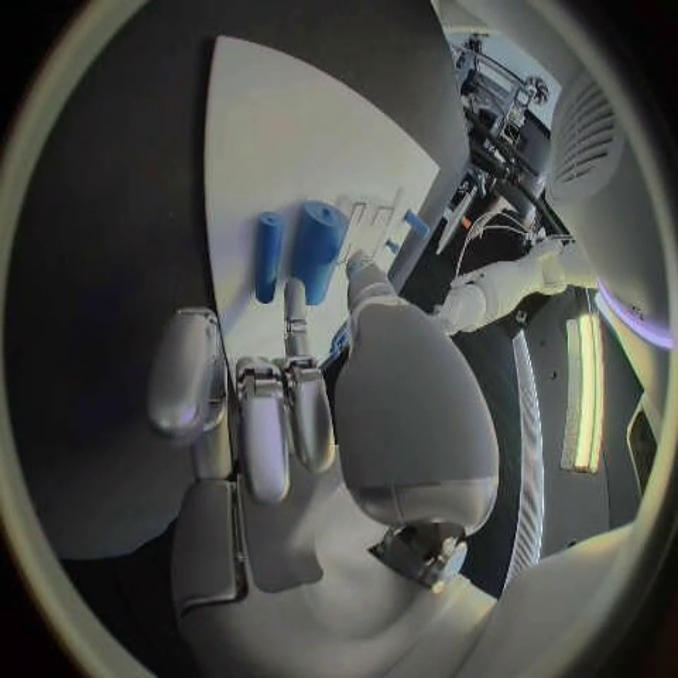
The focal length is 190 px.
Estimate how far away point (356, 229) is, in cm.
16.9
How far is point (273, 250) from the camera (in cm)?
10.4
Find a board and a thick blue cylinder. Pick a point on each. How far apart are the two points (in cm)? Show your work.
Board: pixel (269, 143), depth ≈ 7.4 cm
Thick blue cylinder: pixel (318, 247), depth ≈ 12.1 cm
Offset in the image plane ≈ 3.9 cm
Depth offset = 12.1 - 7.4 = 4.7 cm
Total distance = √(offset in the image plane² + depth offset²) = √(3.9² + 4.7²) = 6.1 cm
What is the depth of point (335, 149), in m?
0.11
